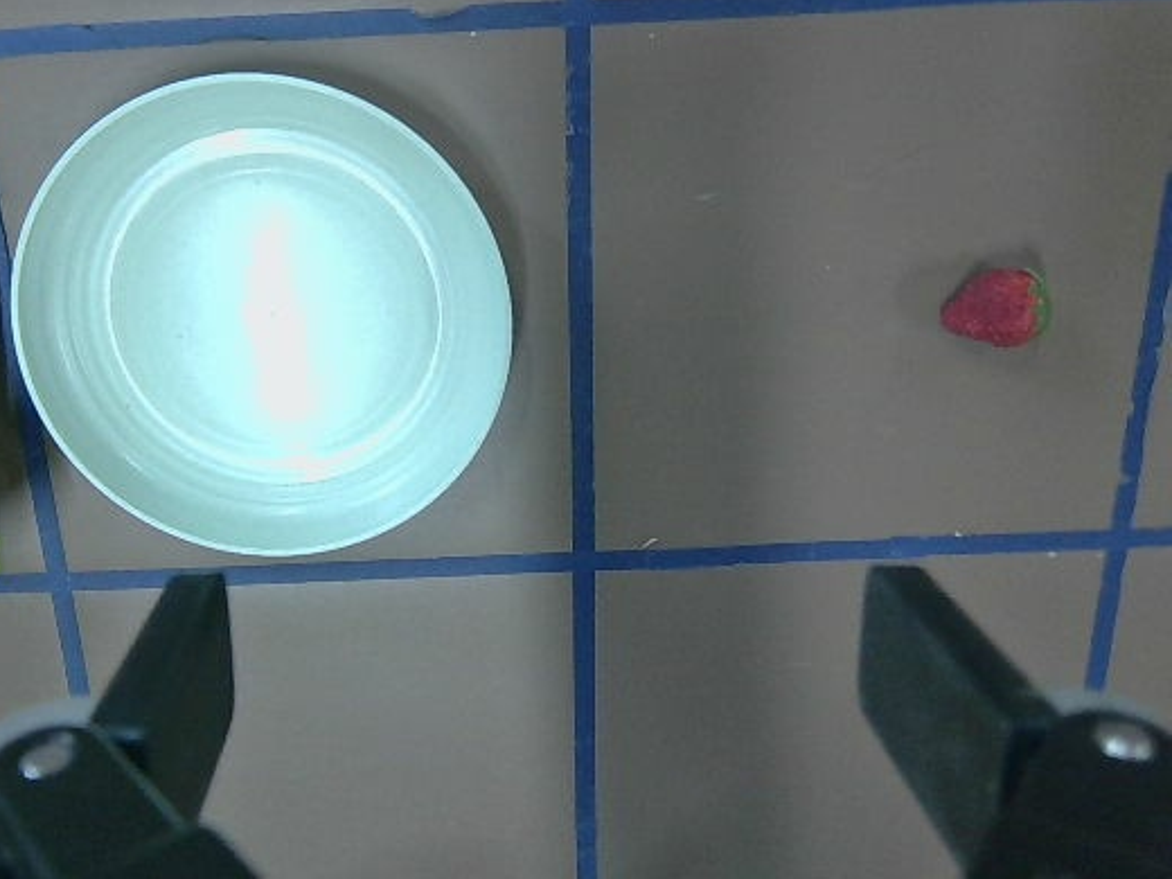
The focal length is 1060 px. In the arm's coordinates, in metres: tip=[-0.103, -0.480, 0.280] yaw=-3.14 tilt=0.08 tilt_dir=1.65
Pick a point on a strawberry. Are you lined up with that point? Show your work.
Strawberry: pixel (999, 305)
Going straight down, the gripper lands at: (506, 234)
Error right in the picture: about 0.191 m
Error up in the picture: about -0.027 m
Picture right, in the arm's axes = (cos(yaw), sin(yaw)) = (cos(-3.14), sin(-3.14)) = (-1.000, -0.002)
Picture up, in the arm's axes = (-sin(yaw), cos(yaw)) = (0.002, -1.000)
Move = error right * picture right + error up * picture up = 0.191 * (-1.000, -0.002) + (-0.027) * (0.002, -1.000) = (-0.191, 0.027) m
Target = tip + move = (-0.103, -0.480) + (-0.191, 0.027) = (-0.294, -0.453) m
Length of the move = sqrt((-0.191)^2 + 0.027^2) = 0.193 m
Lined up (within 0.02 m)? 0.193 >= 0.02, so no
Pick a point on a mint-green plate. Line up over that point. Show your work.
Mint-green plate: pixel (262, 298)
Going straight down, the gripper lands at: (506, 234)
Error right in the picture: about -0.099 m
Error up in the picture: about -0.024 m
Picture right, in the arm's axes = (cos(yaw), sin(yaw)) = (cos(-3.14), sin(-3.14)) = (-1.000, -0.002)
Picture up, in the arm's axes = (-sin(yaw), cos(yaw)) = (0.002, -1.000)
Move = error right * picture right + error up * picture up = -0.099 * (-1.000, -0.002) + (-0.024) * (0.002, -1.000) = (0.099, 0.024) m
Target = tip + move = (-0.103, -0.480) + (0.099, 0.024) = (-0.004, -0.456) m
Length of the move = sqrt(0.099^2 + 0.024^2) = 0.102 m
Lined up already (within 0.02 m)? 0.102 >= 0.02, so no
